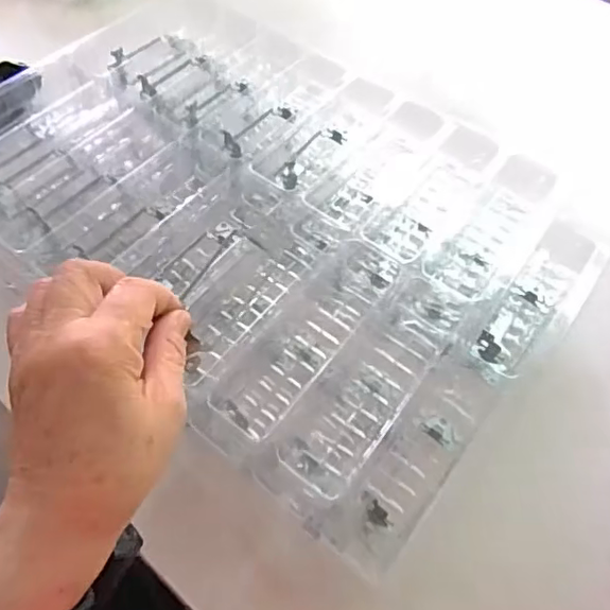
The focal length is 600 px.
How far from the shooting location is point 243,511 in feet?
1.37

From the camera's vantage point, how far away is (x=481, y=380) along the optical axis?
1.469 feet

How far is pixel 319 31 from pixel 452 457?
2.266ft

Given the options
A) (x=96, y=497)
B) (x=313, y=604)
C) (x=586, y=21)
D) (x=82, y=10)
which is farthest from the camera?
(x=586, y=21)

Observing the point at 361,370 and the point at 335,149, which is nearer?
the point at 361,370

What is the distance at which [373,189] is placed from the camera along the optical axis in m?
0.50

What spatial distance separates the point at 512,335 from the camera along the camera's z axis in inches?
18.79

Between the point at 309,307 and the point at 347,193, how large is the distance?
11.6 cm

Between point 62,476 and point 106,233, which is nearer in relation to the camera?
point 62,476

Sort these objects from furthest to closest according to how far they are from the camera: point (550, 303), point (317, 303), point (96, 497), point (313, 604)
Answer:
point (550, 303) > point (317, 303) > point (313, 604) > point (96, 497)

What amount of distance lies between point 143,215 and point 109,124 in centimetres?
10.6

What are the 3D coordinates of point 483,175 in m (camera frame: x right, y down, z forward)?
(0.150, -0.110, 0.511)

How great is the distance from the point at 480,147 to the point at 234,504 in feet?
1.13

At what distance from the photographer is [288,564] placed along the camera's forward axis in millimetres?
404

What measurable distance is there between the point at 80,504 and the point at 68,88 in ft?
1.28

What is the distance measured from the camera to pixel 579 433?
477mm

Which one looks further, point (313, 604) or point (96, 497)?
point (313, 604)

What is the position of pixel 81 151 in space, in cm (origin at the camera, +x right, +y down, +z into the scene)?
(-18.7, -12.9, 48.6)

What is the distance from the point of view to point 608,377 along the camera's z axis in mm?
508

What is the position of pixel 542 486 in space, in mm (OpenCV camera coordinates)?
(166, 126, 447)

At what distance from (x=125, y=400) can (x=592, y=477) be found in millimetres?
354

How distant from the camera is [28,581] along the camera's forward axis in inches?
10.08

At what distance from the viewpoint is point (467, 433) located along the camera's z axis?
433 mm
